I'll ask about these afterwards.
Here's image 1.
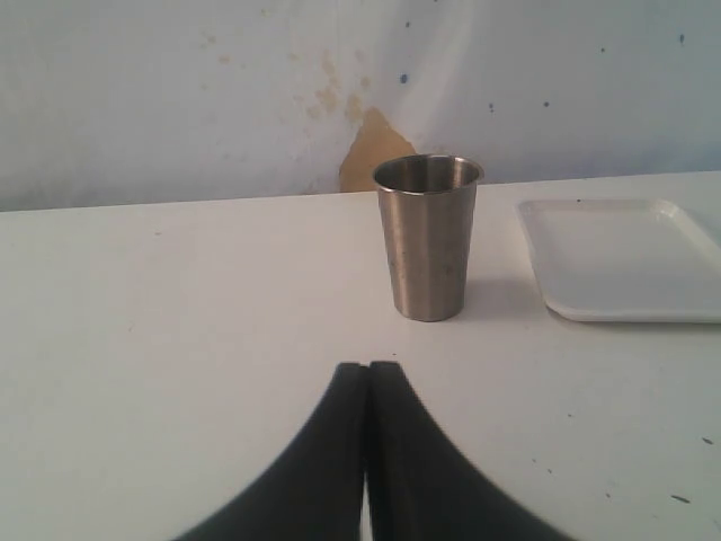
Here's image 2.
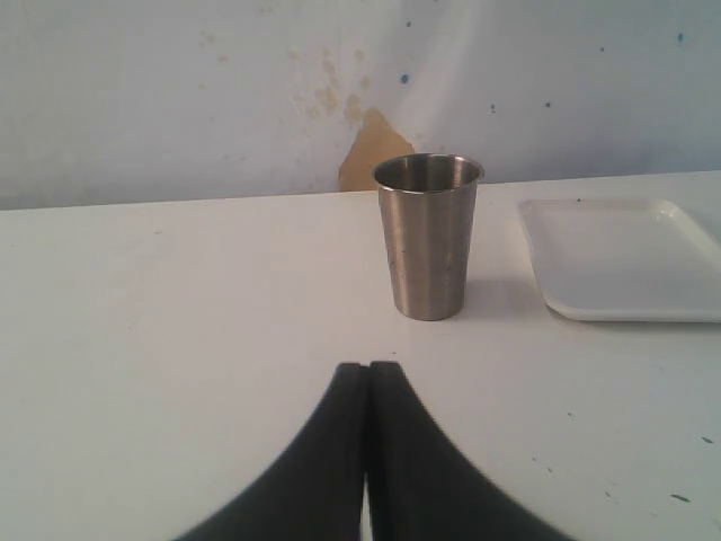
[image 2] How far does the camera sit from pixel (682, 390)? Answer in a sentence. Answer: The camera sees pixel (682, 390) at a depth of 0.383 m.
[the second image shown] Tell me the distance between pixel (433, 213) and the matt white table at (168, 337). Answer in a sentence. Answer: In the real scene, pixel (433, 213) and the matt white table at (168, 337) are separated by 0.248 m, point to point.
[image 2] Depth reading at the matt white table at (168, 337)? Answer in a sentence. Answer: The camera sees the matt white table at (168, 337) at a depth of 0.474 m.
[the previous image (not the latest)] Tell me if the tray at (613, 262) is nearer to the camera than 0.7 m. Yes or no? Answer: yes
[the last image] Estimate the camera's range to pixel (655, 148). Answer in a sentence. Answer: The range from the camera to pixel (655, 148) is 0.755 m.
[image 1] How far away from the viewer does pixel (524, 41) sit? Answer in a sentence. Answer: By my estimate, pixel (524, 41) is 0.690 m from the camera.
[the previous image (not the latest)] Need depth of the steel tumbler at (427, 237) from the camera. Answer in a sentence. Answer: By my estimate, the steel tumbler at (427, 237) is 0.423 m from the camera.
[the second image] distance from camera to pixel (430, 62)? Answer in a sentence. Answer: Relative to the camera, pixel (430, 62) sits at a depth of 0.704 m.
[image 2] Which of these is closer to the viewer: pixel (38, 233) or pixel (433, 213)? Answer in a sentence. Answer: In the depth comparison of pixel (38, 233) and pixel (433, 213), the closer one is pixel (433, 213).
